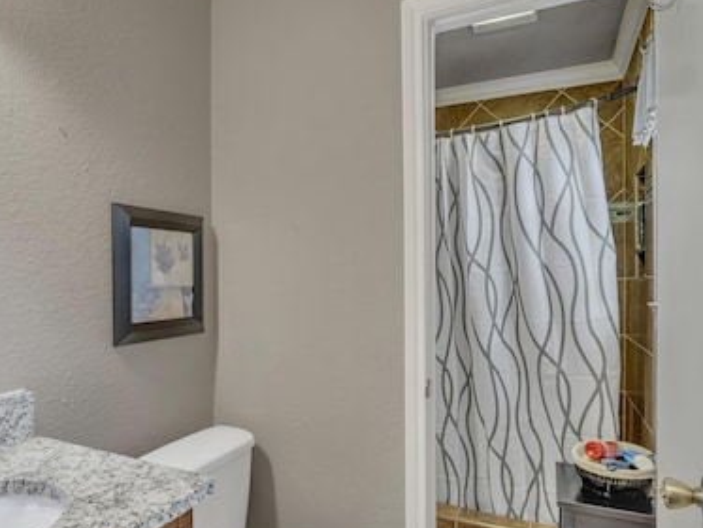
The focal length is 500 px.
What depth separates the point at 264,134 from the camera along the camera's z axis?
180 cm

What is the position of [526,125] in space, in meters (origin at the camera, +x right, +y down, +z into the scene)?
(0.83, -0.67, 2.60)

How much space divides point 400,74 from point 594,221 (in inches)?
53.1

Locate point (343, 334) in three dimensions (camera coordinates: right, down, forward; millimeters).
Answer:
(-35, 242, 1679)

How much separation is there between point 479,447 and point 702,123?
217cm

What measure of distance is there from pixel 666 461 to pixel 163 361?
1.36 meters

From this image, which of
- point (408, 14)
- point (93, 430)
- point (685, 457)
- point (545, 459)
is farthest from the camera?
point (545, 459)

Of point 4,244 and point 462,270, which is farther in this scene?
point 462,270

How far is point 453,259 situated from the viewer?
8.78ft

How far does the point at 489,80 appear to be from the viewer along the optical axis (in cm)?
307

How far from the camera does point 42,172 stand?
120 cm

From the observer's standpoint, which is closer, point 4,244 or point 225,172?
point 4,244

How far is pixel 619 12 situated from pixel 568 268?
113 cm

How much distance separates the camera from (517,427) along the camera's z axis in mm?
2544

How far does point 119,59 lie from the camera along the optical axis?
1.46 meters

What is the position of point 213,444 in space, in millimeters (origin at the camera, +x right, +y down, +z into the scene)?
(-451, 586, 1533)

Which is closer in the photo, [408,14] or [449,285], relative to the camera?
[408,14]

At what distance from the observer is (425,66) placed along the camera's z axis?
64.1 inches

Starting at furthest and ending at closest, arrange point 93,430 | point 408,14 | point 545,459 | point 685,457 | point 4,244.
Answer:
point 545,459 → point 408,14 → point 93,430 → point 4,244 → point 685,457

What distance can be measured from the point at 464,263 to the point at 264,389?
133 centimetres

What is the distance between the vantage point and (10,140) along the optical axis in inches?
44.6

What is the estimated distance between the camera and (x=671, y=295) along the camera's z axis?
1.01 meters

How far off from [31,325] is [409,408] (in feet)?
3.68
